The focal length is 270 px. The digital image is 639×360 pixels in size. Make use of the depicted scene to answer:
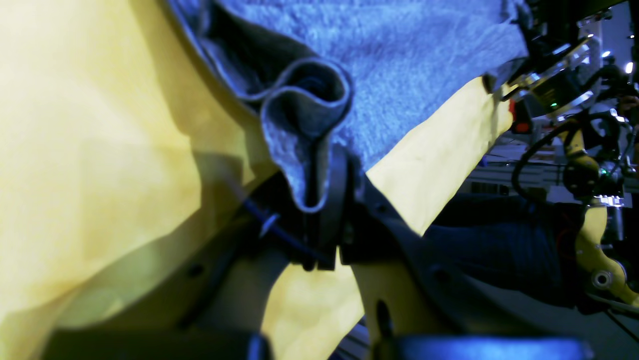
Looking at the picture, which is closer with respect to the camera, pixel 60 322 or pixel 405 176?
pixel 60 322

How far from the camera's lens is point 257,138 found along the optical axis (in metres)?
0.11

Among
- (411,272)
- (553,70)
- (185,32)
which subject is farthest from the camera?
(553,70)

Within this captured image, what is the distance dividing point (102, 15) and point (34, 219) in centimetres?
5.5

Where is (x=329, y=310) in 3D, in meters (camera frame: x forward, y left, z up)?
(0.167, -0.003, -0.078)

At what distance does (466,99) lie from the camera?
308 millimetres

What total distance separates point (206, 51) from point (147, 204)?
5.3 cm

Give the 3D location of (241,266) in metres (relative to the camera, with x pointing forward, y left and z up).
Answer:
(0.070, 0.021, -0.022)

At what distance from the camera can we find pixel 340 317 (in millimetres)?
175

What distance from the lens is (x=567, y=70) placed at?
32.9 cm

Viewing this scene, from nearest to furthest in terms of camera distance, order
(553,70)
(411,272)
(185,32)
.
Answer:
(411,272) → (185,32) → (553,70)

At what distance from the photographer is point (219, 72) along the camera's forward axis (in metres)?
0.09

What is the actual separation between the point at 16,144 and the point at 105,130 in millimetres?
18

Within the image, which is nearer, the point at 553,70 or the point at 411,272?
the point at 411,272

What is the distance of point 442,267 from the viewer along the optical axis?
0.06 m

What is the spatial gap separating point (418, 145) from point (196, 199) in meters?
0.20

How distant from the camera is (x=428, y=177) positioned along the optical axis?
27.5cm

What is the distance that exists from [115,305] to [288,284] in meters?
0.07

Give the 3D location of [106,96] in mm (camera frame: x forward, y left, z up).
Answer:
(74, 60, 24)

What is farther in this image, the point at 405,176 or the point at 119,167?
the point at 405,176

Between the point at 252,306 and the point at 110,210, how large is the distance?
0.165 ft

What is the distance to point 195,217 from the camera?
0.321ft

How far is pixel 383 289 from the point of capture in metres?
0.08
